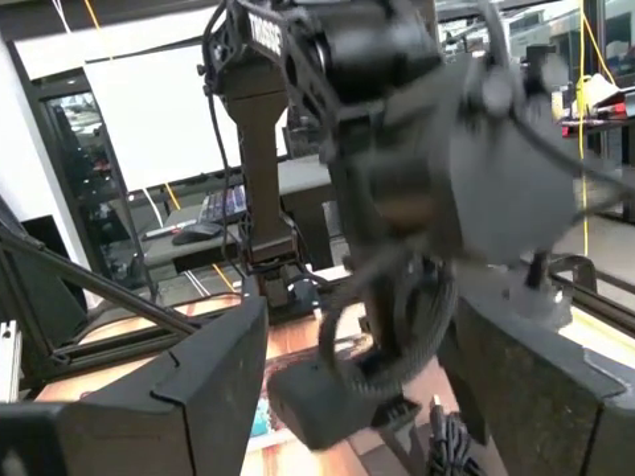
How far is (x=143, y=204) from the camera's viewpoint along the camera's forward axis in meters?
3.068

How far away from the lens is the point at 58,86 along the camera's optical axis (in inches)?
123.78

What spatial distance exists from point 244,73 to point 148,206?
112.62 inches

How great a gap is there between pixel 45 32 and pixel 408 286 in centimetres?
357.6

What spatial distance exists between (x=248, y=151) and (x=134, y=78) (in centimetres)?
267.7

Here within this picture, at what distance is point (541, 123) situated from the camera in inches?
6.82

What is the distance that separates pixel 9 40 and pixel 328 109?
11.866 ft

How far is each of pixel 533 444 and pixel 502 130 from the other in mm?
132

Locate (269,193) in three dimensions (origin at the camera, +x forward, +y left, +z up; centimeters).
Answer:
(56.5, 6.3, 5.9)

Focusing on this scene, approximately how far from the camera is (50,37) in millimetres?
2917

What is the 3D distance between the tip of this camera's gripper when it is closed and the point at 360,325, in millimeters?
450

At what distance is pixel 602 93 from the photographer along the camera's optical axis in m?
2.476

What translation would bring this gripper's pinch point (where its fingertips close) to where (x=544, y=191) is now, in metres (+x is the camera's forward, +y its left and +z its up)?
(0.065, -0.081, 0.037)

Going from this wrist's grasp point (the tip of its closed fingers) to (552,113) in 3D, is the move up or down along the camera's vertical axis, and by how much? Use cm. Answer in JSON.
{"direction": "up", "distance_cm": 7.2}

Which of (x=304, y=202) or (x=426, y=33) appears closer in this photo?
(x=426, y=33)

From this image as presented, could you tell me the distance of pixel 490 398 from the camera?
0.087 metres

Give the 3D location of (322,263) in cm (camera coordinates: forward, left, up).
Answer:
(107.3, -1.3, -6.4)

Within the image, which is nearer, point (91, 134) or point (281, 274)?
point (281, 274)

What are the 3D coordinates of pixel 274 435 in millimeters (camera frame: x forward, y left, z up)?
(418, 42, -193)

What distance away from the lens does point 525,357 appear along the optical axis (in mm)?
73

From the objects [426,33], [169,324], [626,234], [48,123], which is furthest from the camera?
[48,123]

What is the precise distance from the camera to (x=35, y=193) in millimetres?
3022

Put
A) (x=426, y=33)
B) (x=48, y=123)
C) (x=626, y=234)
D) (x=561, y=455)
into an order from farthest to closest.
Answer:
(x=48, y=123), (x=626, y=234), (x=426, y=33), (x=561, y=455)

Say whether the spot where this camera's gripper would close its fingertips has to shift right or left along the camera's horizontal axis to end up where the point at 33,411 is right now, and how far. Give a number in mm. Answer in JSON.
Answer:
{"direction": "left", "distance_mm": 36}

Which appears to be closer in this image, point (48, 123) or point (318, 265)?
point (318, 265)

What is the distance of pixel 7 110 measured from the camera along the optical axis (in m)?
2.869

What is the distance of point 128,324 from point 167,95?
2420 mm
